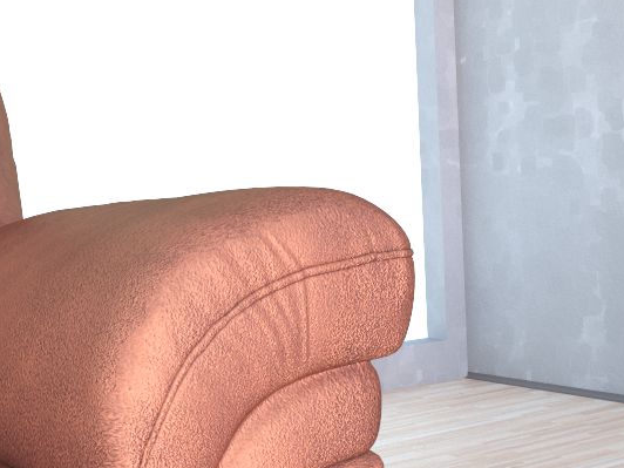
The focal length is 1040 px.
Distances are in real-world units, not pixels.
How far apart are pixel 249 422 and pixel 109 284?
0.14m

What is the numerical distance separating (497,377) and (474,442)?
87 centimetres

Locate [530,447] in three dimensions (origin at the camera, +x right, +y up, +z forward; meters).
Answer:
(0.53, -0.52, 2.52)

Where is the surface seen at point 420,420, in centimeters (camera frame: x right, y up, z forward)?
(30, -52, 289)

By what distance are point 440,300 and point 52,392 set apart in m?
2.86

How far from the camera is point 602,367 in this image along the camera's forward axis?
309cm

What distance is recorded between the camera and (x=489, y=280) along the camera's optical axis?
345 cm

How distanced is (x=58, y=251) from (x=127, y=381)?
0.84 feet

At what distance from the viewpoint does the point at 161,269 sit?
700 millimetres

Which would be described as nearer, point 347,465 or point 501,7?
point 347,465

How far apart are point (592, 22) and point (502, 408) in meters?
1.14

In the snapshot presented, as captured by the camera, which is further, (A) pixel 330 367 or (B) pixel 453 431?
(B) pixel 453 431

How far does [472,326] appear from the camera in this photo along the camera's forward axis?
11.6 feet

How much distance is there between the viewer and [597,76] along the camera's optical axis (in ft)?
10.0

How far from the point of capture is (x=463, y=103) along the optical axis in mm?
3509

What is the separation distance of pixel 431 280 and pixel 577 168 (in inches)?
26.6

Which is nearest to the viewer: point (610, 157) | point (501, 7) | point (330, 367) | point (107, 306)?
point (107, 306)

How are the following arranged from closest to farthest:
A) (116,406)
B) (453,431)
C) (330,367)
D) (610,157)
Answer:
1. (116,406)
2. (330,367)
3. (453,431)
4. (610,157)

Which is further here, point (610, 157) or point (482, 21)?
point (482, 21)

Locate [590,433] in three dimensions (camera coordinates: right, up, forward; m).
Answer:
(0.71, -0.51, 2.64)

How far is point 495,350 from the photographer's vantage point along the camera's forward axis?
3.45 metres

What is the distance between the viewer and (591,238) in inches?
122

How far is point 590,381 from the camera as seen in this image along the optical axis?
3125 mm
